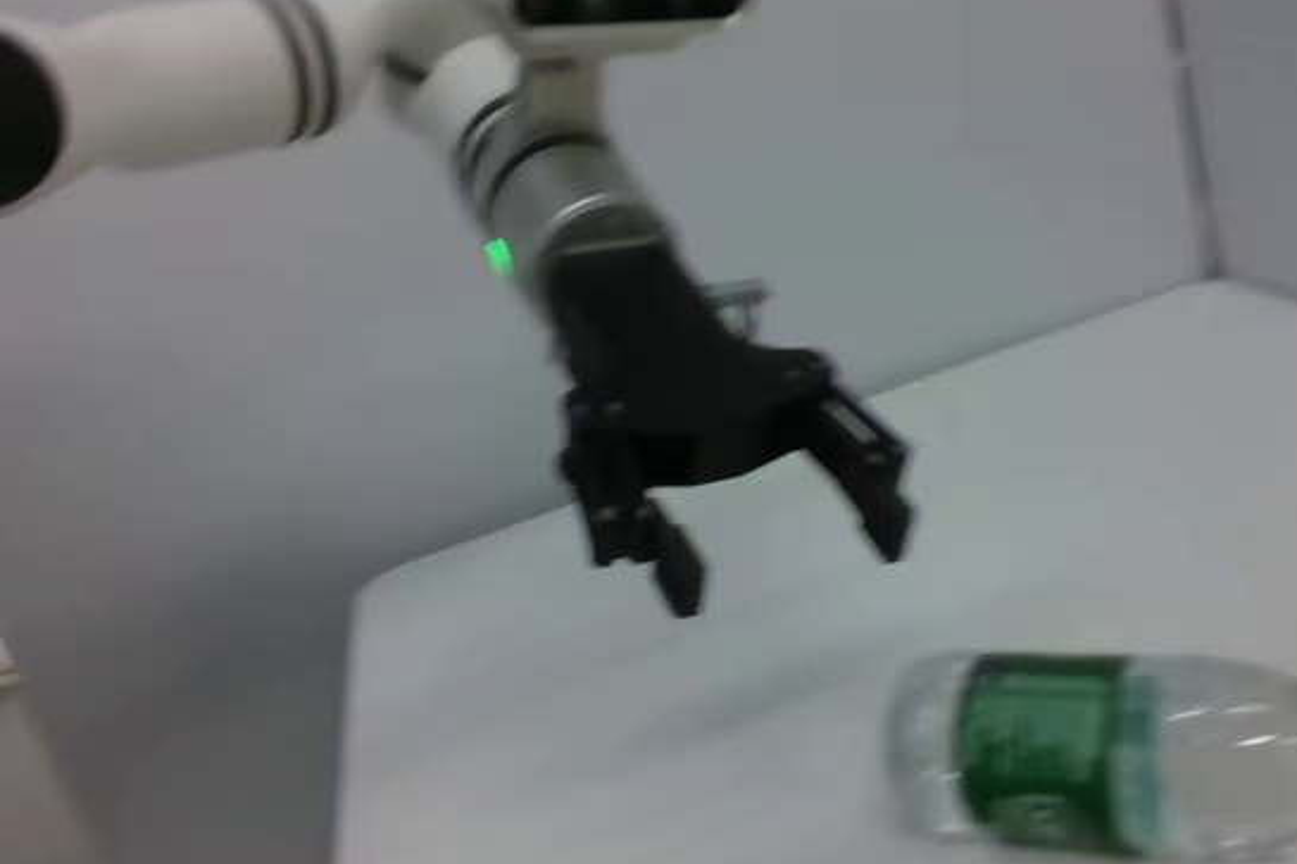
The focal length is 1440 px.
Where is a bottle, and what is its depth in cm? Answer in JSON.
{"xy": [1138, 755], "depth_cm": 44.2}
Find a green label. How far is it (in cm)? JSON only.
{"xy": [1055, 753], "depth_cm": 45.2}
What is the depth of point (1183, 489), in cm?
70.1
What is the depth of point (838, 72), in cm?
89.1
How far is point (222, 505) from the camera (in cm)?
86.7
